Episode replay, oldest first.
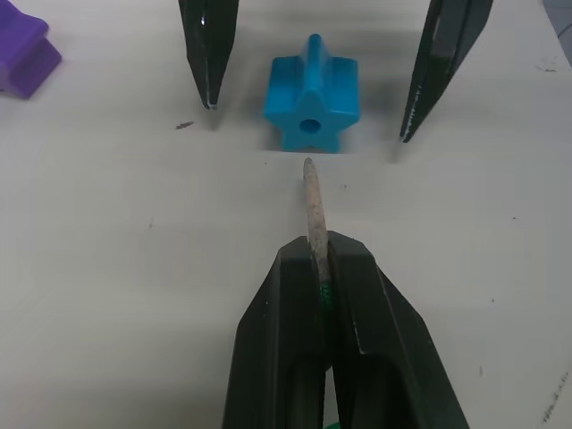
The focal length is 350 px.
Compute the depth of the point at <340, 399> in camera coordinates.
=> 6.8 cm
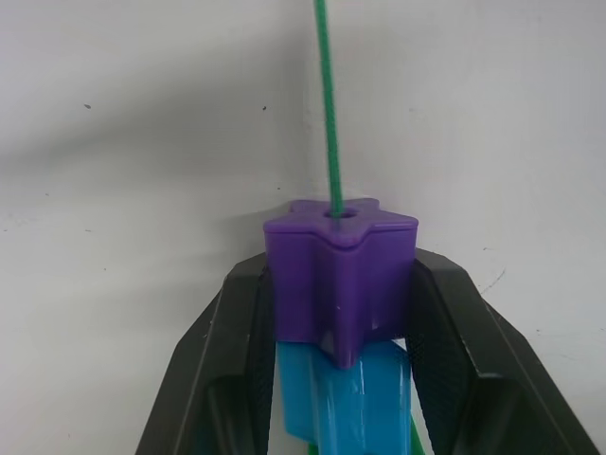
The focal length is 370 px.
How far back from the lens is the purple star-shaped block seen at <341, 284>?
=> 7.4 cm
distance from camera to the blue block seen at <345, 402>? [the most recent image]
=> 8.6 cm
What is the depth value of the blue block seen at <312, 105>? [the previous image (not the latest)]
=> 11.5 cm
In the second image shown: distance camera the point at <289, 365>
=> 9.3 cm
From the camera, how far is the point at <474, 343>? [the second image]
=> 6.0 cm
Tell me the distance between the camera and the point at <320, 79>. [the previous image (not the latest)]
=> 11.4 cm
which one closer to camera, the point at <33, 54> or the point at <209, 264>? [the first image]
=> the point at <209, 264>
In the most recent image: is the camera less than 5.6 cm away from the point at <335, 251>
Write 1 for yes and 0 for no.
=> 0
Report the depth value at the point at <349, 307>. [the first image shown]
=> 6.4 cm
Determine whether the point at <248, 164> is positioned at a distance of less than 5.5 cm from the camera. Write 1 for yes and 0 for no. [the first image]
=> 0
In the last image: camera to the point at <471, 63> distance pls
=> 9.4 cm
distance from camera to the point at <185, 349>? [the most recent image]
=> 6.5 cm
